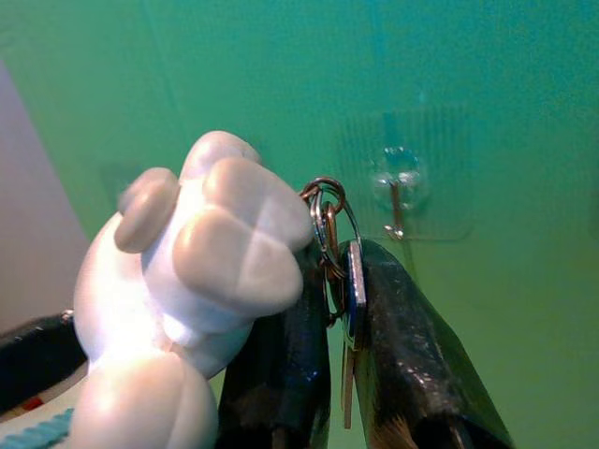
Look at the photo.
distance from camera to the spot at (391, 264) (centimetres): 8.0
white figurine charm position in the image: (187, 280)
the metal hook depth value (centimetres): 15.5
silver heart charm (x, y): Can't see any silver heart charm
